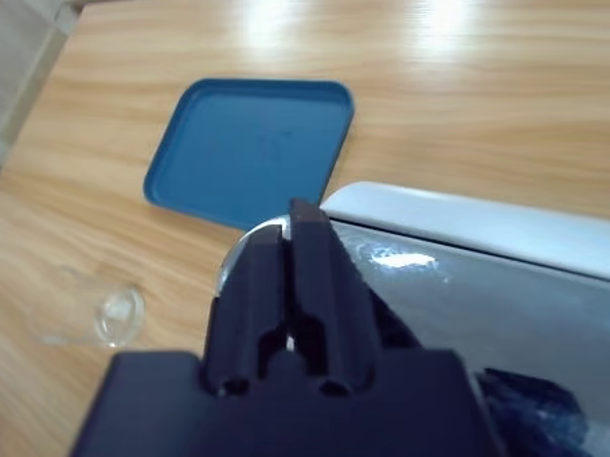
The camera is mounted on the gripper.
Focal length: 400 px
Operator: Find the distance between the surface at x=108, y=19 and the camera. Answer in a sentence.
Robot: The z-distance from the camera to the surface at x=108, y=19 is 61.2 cm.
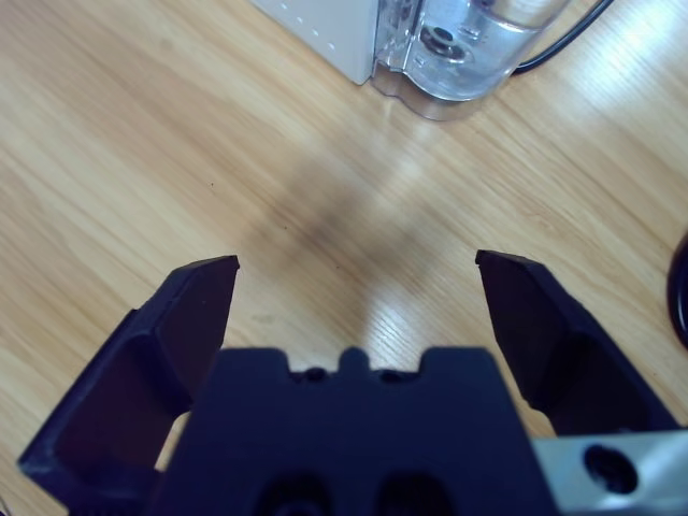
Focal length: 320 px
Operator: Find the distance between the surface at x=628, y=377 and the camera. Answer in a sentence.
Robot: The z-distance from the camera to the surface at x=628, y=377 is 6.2 cm.
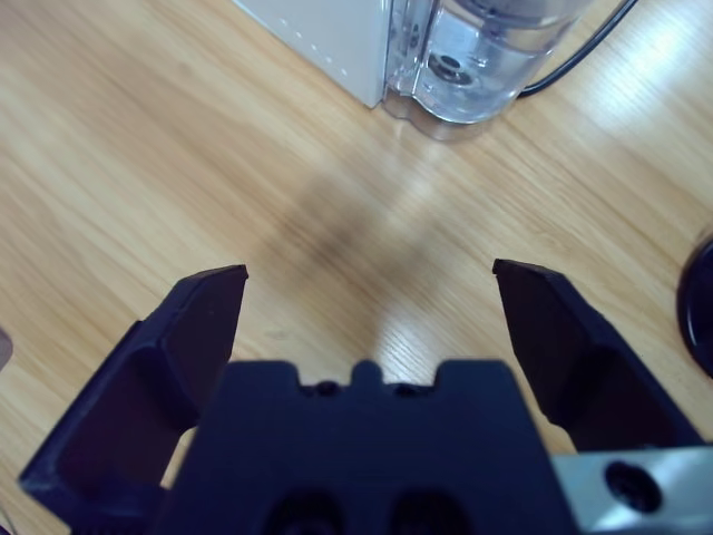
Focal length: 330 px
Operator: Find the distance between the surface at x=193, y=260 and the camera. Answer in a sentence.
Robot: The z-distance from the camera to the surface at x=193, y=260 is 21.4 cm.
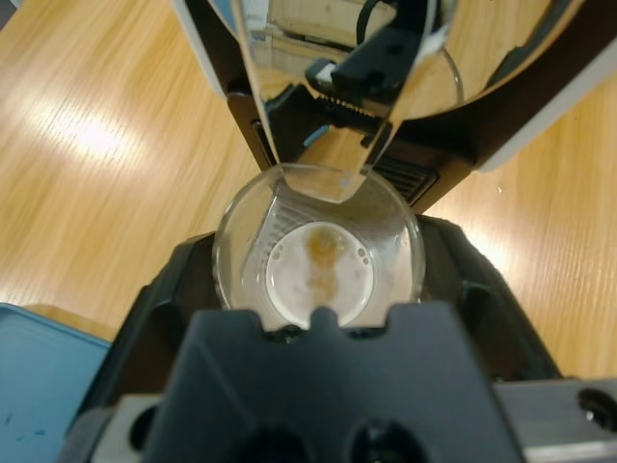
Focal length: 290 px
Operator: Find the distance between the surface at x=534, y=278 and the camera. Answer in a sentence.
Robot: The z-distance from the camera to the surface at x=534, y=278 is 20.2 cm.
